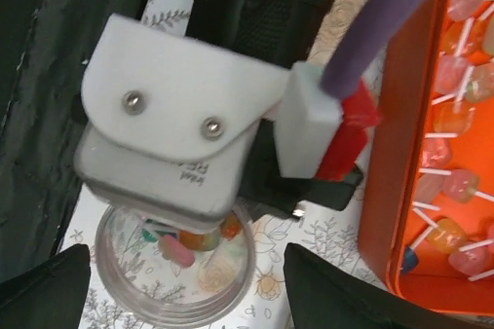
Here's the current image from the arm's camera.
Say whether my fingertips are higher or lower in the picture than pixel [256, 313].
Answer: Higher.
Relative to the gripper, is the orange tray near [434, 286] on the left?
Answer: Nope.
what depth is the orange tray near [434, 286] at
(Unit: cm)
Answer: Roughly 24.0 centimetres.
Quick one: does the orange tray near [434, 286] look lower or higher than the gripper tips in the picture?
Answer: Lower.
